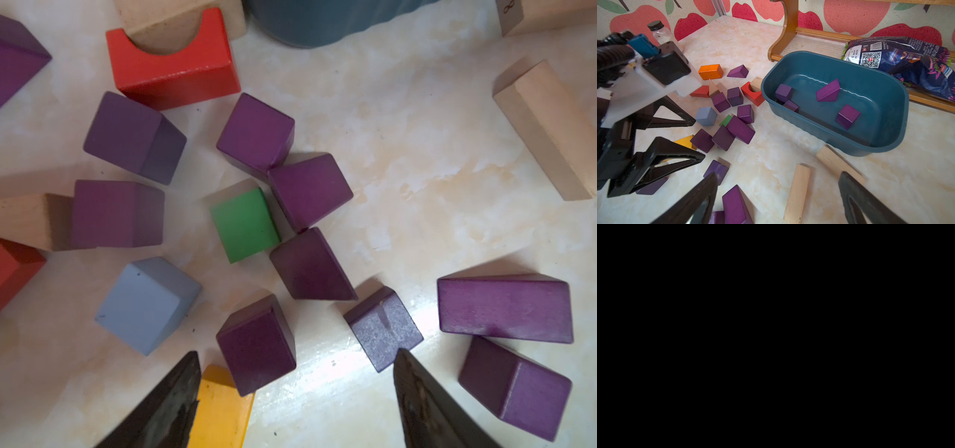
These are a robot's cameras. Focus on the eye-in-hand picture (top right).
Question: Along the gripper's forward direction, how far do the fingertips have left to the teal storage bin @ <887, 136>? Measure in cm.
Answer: Depth-wise, along the approach, the teal storage bin @ <887, 136> lies in front of the fingers by 10.1 cm.

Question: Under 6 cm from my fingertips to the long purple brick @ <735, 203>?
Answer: No.

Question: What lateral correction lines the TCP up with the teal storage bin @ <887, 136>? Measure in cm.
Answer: Laterally, the teal storage bin @ <887, 136> lies away from the gripper tips by 17.7 cm right.

